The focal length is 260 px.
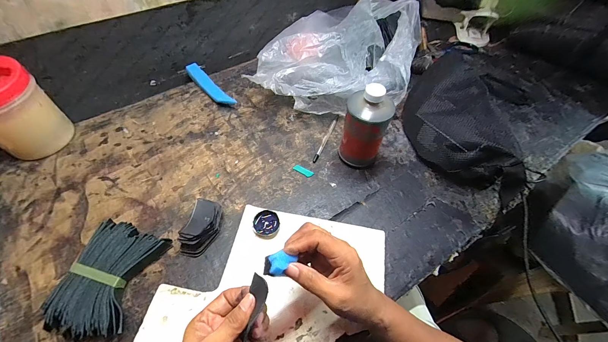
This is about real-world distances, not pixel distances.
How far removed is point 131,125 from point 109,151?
0.073m

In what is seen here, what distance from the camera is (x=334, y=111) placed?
1.836 ft

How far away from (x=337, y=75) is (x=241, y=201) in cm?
30.1

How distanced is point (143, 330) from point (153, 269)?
8.6cm

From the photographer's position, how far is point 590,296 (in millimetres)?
635

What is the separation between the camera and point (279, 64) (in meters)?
0.485

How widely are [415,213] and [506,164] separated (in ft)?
0.500

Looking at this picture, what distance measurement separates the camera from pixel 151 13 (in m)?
0.530

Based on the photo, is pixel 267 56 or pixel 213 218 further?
pixel 267 56

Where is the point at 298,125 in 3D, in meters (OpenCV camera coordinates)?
(-0.011, -0.098, 0.562)

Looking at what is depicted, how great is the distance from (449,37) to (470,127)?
1.493 ft

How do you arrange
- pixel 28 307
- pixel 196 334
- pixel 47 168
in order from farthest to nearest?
pixel 47 168 > pixel 28 307 > pixel 196 334

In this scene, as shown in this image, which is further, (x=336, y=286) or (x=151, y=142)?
(x=151, y=142)

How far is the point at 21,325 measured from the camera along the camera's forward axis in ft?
1.131

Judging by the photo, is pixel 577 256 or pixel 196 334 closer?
pixel 196 334

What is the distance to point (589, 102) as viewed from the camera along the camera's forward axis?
595 mm

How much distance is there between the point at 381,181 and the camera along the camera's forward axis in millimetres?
483

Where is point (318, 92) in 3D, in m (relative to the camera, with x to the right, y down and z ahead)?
(0.026, -0.143, 0.480)

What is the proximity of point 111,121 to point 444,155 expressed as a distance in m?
0.670

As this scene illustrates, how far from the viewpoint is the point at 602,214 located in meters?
0.614

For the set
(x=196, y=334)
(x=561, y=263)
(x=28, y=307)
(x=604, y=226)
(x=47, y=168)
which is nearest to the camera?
(x=196, y=334)

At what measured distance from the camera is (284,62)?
0.477m

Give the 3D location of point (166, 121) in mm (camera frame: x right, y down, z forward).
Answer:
(-293, -104, 558)
